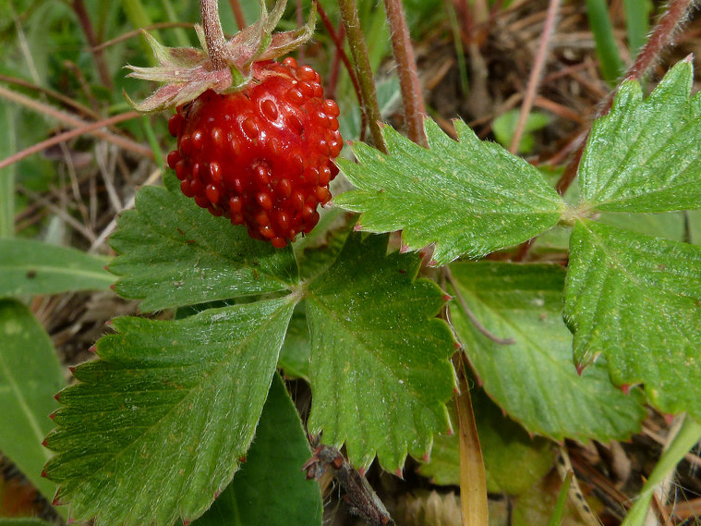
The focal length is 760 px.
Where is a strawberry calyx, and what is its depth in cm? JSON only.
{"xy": [217, 59], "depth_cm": 5.6}
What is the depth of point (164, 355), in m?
0.06
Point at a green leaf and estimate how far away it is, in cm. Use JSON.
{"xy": [379, 354], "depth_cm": 5.5}
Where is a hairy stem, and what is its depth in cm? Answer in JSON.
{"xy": [549, 15], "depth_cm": 9.2}
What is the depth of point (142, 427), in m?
0.06
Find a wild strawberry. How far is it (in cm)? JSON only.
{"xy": [248, 128], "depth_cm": 5.4}
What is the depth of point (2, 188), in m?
0.10
